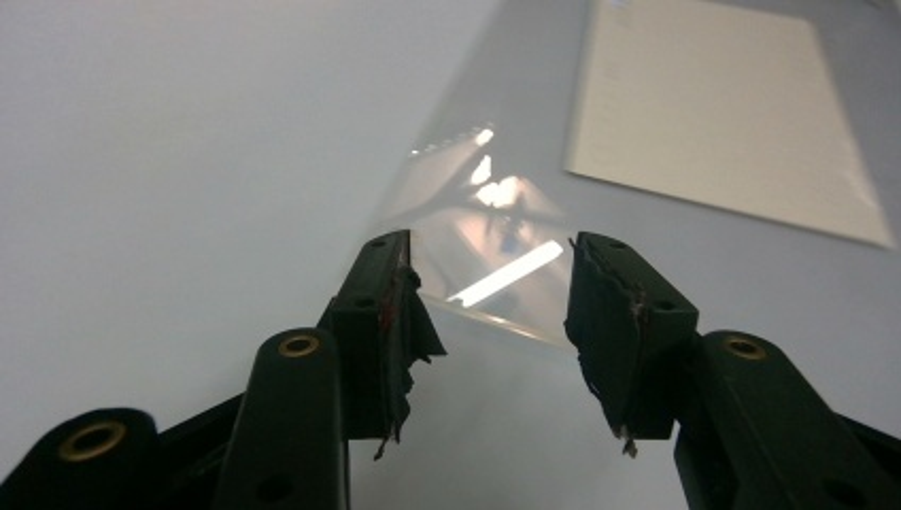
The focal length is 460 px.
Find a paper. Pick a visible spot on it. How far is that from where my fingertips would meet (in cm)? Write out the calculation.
Where the fingertips would meet: at (492, 281), depth: about 11.2 cm
Paper: at (721, 117), depth: about 22.6 cm
Ahead = object depth - fingertip depth = 22.6 - 11.2 = 11.4 cm
Right of the fingertips: about 12.4 cm
Down from the fingertips: about -7.4 cm
Straight-line distance = sqrt(ahead^2 + right^2 + down^2) = sqrt(11.4^2 + 12.4^2 + (-7.4)^2) = 18.4 cm
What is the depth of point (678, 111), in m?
0.227
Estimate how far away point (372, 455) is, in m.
0.130
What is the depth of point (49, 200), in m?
0.175
